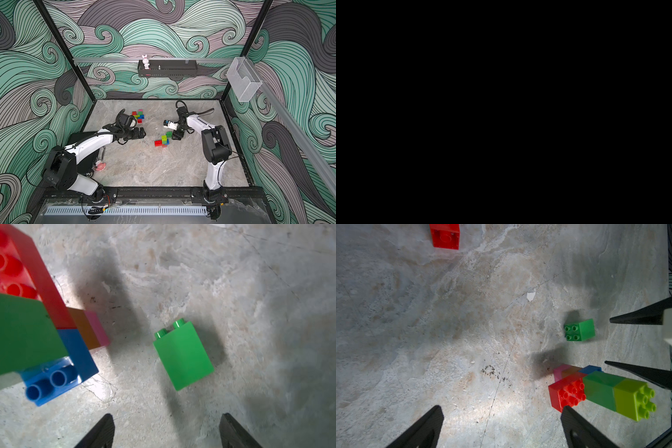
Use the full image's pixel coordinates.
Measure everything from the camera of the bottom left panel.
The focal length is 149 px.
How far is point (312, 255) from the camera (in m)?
0.133
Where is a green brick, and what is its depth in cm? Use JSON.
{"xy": [183, 355], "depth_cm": 11.0}
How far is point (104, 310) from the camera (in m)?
0.141
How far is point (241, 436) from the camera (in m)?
0.074
